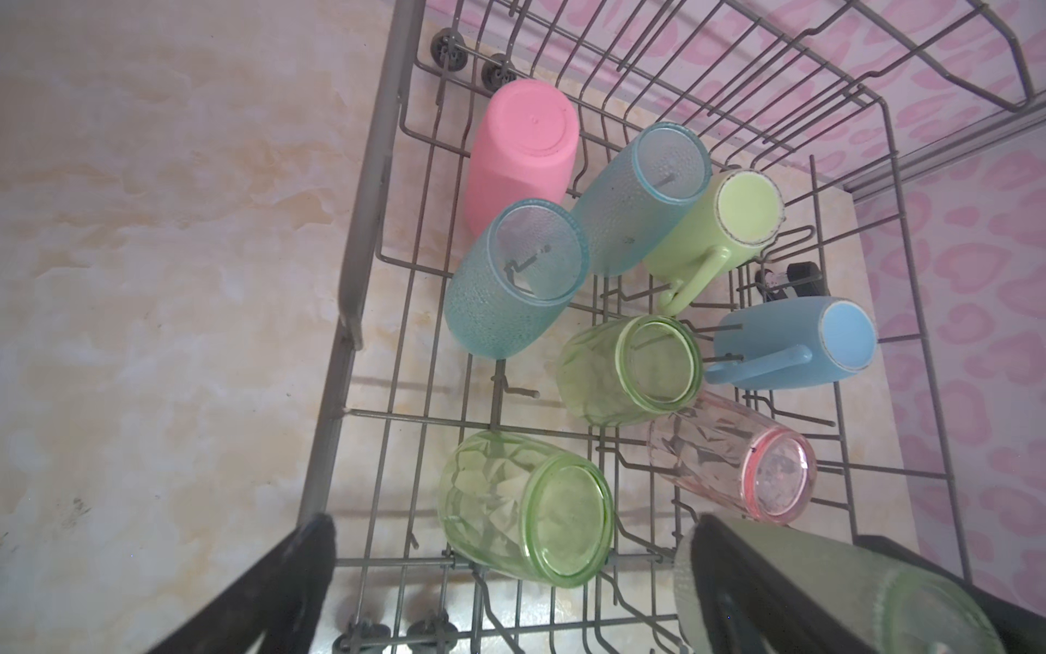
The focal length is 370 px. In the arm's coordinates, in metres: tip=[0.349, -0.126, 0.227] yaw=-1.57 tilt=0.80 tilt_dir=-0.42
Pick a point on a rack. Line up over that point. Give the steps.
Rack: at (366, 226)
Where the gripper would land: (397, 463)
Error right in the picture ≈ -0.040 m
Error up in the picture ≈ 0.080 m
Picture right, in the arm's axes = (cos(yaw), sin(yaw)) = (cos(-1.57), sin(-1.57)) = (0.001, -1.000)
Picture up, in the arm's axes = (-sin(yaw), cos(yaw)) = (1.000, 0.001)
Move = error right · picture right + error up · picture up = -0.040 · (0.001, -1.000) + 0.080 · (1.000, 0.001) = (0.080, 0.040) m
Target = tip + move = (0.349, -0.126) + (0.080, 0.040) = (0.429, -0.086) m
Length of the move = √(0.080² + 0.040²) = 0.089 m
Lined up to begin with (within 0.02 m)? 0.089 ≥ 0.02, so no
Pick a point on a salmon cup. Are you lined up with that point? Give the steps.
Salmon cup: at (730, 470)
Where the gripper would land: (397, 463)
Error right in the picture ≈ 0.209 m
Error up in the picture ≈ -0.003 m
Picture right, in the arm's axes = (cos(yaw), sin(yaw)) = (cos(-1.57), sin(-1.57)) = (0.001, -1.000)
Picture up, in the arm's axes = (-sin(yaw), cos(yaw)) = (1.000, 0.001)
Move = error right · picture right + error up · picture up = 0.209 · (0.001, -1.000) + (-0.003) · (1.000, 0.001) = (-0.003, -0.209) m
Target = tip + move = (0.349, -0.126) + (-0.003, -0.209) = (0.346, -0.335) m
Length of the move = √((-0.003)² + (-0.209)²) = 0.209 m
Lined up (within 0.02 m)? 0.209 ≥ 0.02, so no
